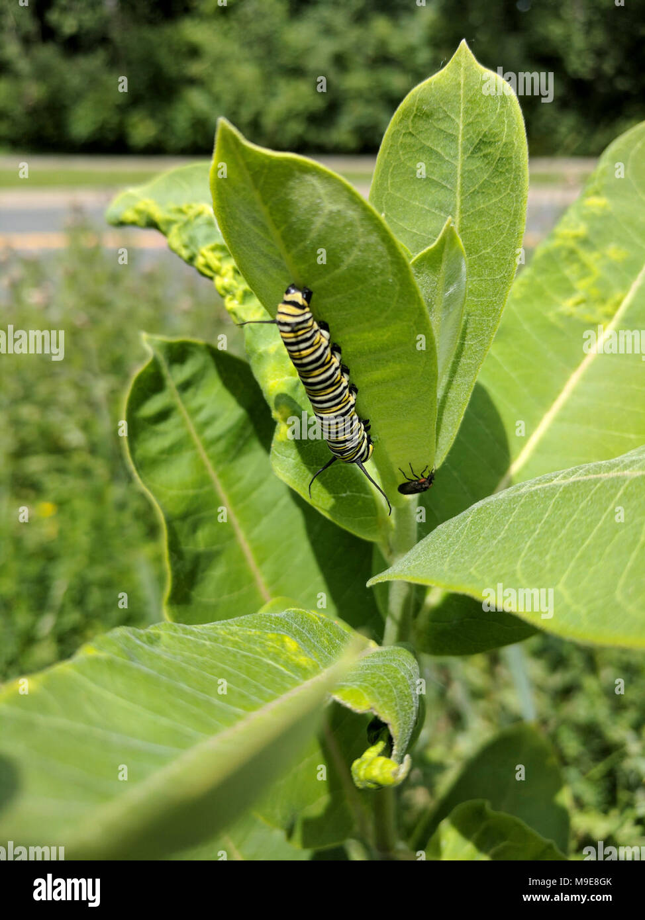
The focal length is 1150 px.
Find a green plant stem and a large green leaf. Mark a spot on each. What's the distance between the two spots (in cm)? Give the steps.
Green plant stem: pixel (400, 588), depth ≈ 25.1 cm
Large green leaf: pixel (458, 185), depth ≈ 23.7 cm
Gap in the image plane ≈ 8.6 cm
Depth gap = 25.1 − 23.7 = 1.4 cm
Total distance = √(gap in the image plane² + depth gap²) = √(8.6² + 1.4²) = 8.7 cm
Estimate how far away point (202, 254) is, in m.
0.27
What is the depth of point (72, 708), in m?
0.18
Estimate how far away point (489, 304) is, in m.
0.23
